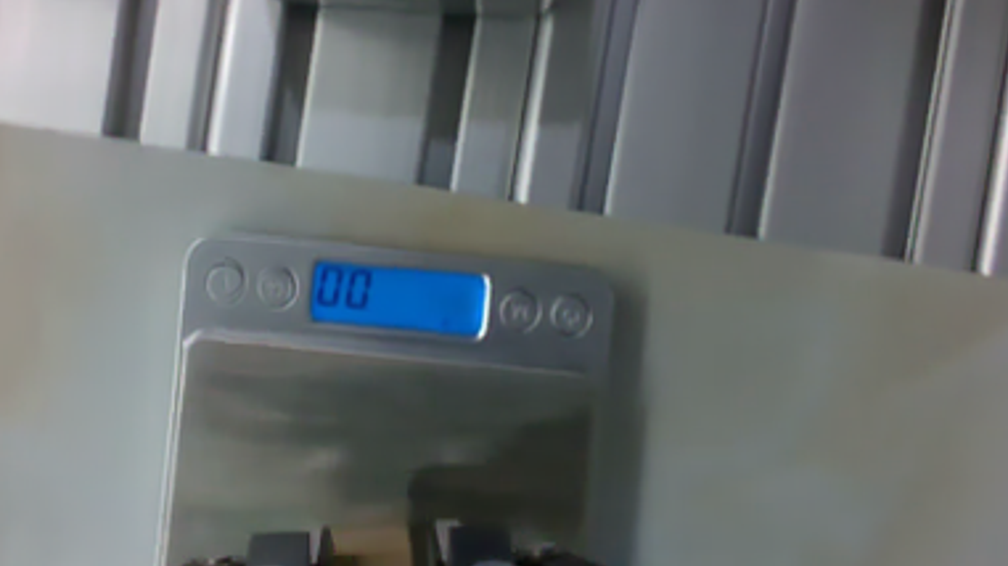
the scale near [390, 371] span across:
6.5 cm
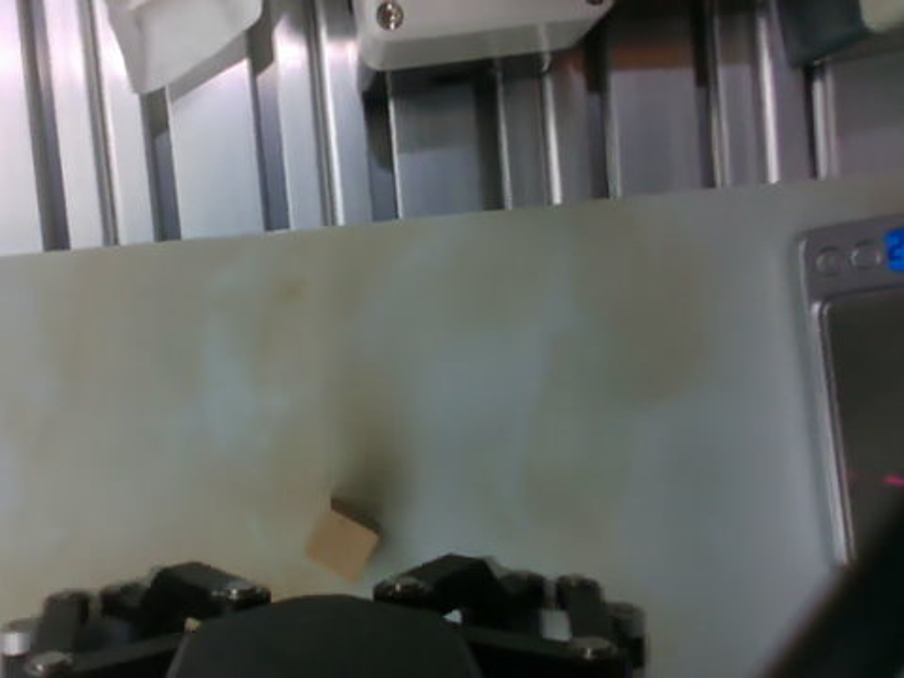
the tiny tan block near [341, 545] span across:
2.2 cm
